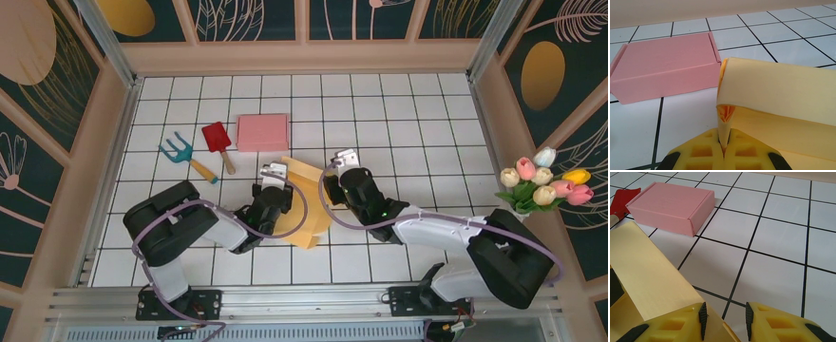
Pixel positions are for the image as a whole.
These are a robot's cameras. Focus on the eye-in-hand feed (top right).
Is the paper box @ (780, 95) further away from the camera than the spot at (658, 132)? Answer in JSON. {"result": false}
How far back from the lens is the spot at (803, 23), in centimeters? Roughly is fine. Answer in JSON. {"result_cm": 37}
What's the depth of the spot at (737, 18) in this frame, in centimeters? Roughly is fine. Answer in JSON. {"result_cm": 41}
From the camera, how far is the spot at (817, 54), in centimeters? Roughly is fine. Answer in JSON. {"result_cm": 27}
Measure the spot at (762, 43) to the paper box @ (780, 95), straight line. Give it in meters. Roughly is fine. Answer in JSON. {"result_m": 0.27}
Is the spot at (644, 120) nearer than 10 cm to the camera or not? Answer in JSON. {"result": false}
